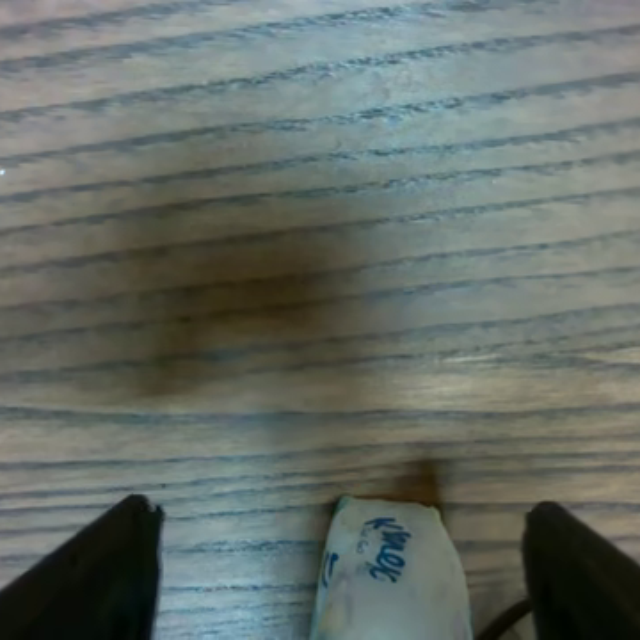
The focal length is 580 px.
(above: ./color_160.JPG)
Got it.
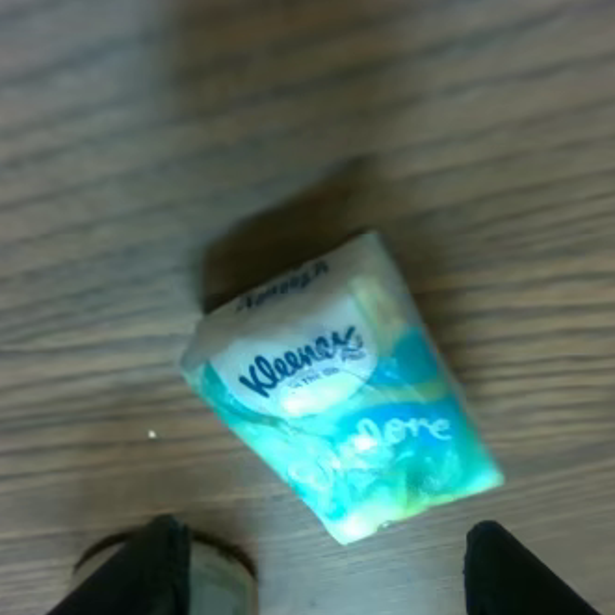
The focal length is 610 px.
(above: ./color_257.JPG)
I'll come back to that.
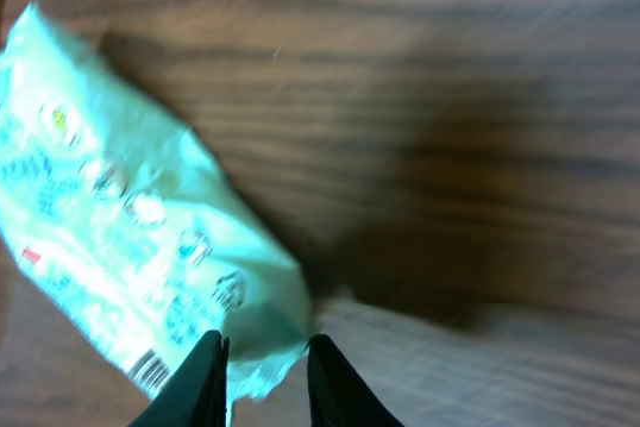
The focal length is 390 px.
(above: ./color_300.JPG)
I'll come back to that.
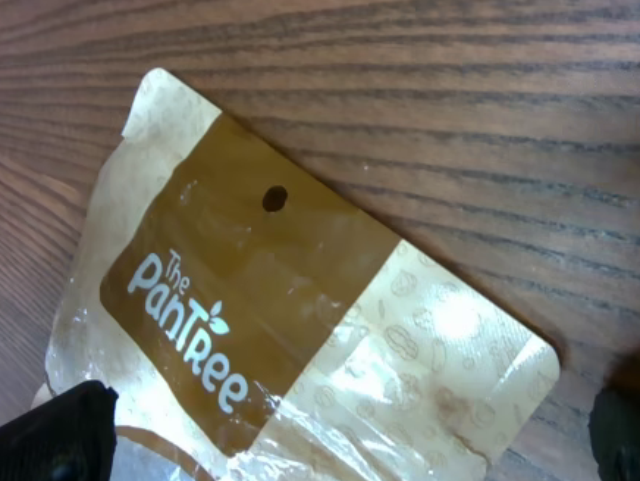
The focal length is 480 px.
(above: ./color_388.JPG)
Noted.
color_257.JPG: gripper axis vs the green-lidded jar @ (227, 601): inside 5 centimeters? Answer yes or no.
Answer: no
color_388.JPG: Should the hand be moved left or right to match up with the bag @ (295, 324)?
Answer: left
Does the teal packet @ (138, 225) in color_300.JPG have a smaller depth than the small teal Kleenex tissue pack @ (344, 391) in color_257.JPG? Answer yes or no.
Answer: yes
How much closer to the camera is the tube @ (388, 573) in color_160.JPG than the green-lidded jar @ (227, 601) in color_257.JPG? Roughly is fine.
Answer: 9 centimeters
